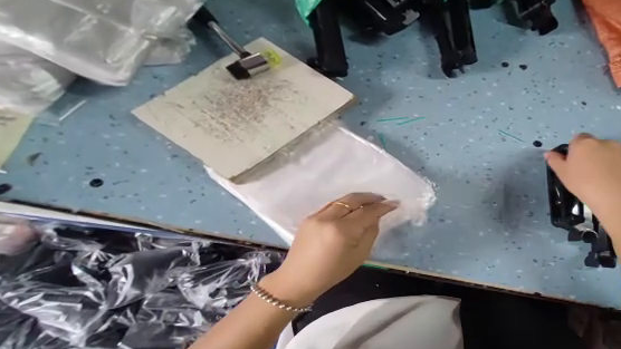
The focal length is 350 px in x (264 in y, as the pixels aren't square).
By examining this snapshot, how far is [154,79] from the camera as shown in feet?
1.688

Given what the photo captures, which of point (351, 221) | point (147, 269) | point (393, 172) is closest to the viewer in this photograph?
point (351, 221)

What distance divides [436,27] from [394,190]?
0.949ft

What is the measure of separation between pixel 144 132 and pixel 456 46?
39.8cm

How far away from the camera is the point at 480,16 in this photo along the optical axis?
47.0cm

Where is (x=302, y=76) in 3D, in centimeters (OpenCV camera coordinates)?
(-0.4, -15.4, 45.6)

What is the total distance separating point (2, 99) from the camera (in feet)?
1.679

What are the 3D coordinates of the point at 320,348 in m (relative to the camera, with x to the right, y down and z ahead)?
(0.012, 0.284, 0.431)

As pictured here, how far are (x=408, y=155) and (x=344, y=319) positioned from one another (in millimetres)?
291

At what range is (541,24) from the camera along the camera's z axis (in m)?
0.435

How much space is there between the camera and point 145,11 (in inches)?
18.67

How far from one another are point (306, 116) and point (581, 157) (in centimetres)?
30.9

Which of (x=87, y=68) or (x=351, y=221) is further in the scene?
(x=87, y=68)

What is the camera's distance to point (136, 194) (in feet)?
1.566

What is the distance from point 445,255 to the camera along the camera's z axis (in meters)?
0.376

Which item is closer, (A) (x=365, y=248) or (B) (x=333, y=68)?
(A) (x=365, y=248)

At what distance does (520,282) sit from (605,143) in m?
0.225

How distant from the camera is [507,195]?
1.254ft

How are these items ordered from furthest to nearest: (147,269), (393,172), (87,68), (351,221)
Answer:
(147,269) → (87,68) → (393,172) → (351,221)

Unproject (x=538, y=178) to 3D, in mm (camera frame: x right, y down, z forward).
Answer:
(279, 4, 382)

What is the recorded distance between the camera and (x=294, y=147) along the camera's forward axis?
44.7 cm

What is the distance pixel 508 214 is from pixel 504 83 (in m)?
0.237
